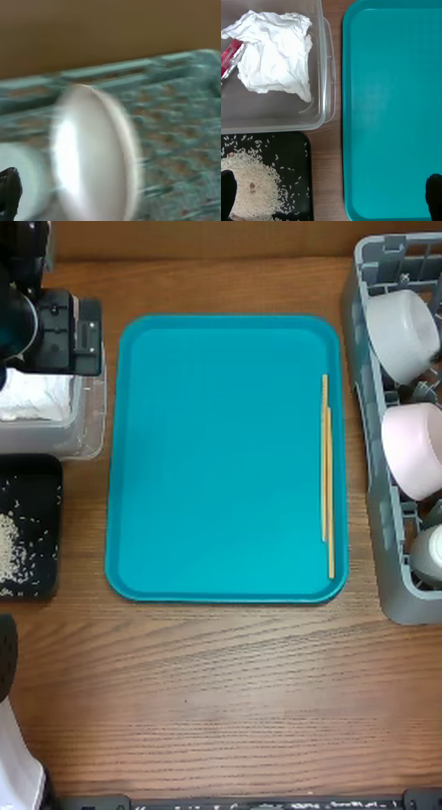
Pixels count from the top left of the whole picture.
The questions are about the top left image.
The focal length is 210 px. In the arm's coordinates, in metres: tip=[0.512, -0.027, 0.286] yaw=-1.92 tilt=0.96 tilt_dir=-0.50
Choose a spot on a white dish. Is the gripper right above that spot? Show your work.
White dish: at (97, 148)
Going straight down, the gripper lands at: (86, 208)
Error right in the image ≈ 0.006 m
Error up in the image ≈ 0.071 m
Image right, in the arm's axes = (cos(yaw), sin(yaw)) = (cos(-1.92), sin(-1.92)) = (-0.342, -0.940)
Image up, in the arm's axes = (-sin(yaw), cos(yaw)) = (0.940, -0.342)
Move = error right · image right + error up · image up = 0.006 · (-0.342, -0.940) + 0.071 · (0.940, -0.342) = (0.065, -0.030) m
New position = tip + move = (0.512, -0.027) + (0.065, -0.030) = (0.577, -0.057) m
Length of the move = √(0.065² + (-0.030)²) = 0.072 m
Lined up (within 0.02 m)? 0.072 ≥ 0.02, so no
